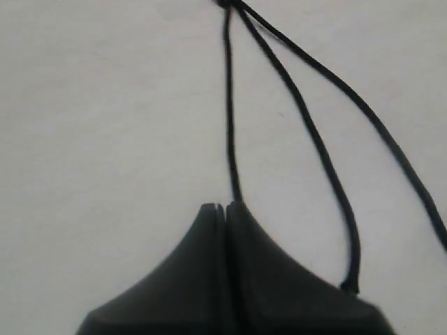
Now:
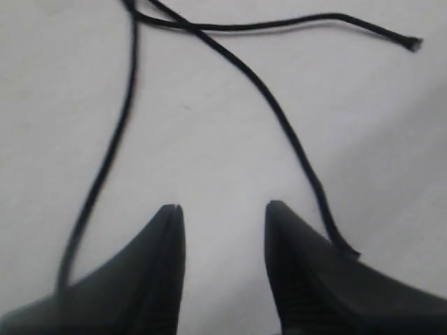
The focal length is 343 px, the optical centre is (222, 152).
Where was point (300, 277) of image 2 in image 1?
on the gripper
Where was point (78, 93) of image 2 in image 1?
[201, 89]
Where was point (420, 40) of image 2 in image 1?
out of view
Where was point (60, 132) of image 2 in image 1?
[183, 118]
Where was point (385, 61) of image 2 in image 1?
out of view
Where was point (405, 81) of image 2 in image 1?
out of view
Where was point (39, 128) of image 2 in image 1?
[166, 112]
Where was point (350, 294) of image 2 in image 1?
on the gripper
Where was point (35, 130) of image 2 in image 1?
[162, 113]
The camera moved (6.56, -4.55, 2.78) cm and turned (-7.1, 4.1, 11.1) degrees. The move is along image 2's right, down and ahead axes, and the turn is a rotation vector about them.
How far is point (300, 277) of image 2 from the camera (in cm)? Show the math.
Match in image 1: it moves with the camera, so can't triangulate
Estimated depth ~ 7.7 cm
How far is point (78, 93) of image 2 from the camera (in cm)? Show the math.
Match in image 1: (201, 89)
Lens distortion: small
Without the rotation = (201, 89) rotated by (7.1, -4.1, -11.1) degrees = (159, 51)
Parallax in x = 159 - 78 = 81 px
Pixels from centre = 159 - 222 = -63 px
Depth = (focal length * move right - pixels from centre * move ahead) / parallax = (343 * 6.56 - (-63) * 2.78) / 81 = (2250.08 - (-175.14)) / 81 = 2425.22 / 81 = 29.9 cm
